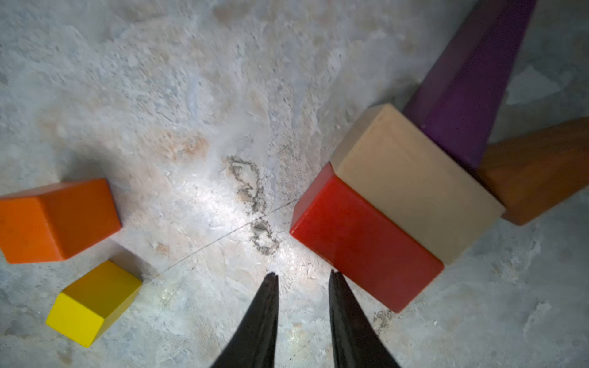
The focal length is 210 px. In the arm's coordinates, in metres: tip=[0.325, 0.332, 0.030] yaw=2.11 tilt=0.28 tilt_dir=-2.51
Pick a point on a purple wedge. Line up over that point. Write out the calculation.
Purple wedge: pixel (468, 83)
Going straight down, the gripper lands at: (301, 270)
Gap right in the picture ≈ 0.059 m
Gap up in the picture ≈ 0.086 m
Picture right, in the arm's axes = (cos(yaw), sin(yaw)) = (cos(2.11), sin(2.11)) = (-0.513, 0.858)
Picture up, in the arm's axes = (-sin(yaw), cos(yaw)) = (-0.858, -0.513)
Move = gap right × picture right + gap up × picture up = 0.059 × (-0.513, 0.858) + 0.086 × (-0.858, -0.513) = (-0.104, 0.007) m
Goal = tip + move = (0.325, 0.332) + (-0.104, 0.007) = (0.221, 0.339) m
Length of the move = √((-0.104)² + 0.007²) = 0.104 m
Already lined up (within 0.02 m)? 0.104 ≥ 0.02, so no
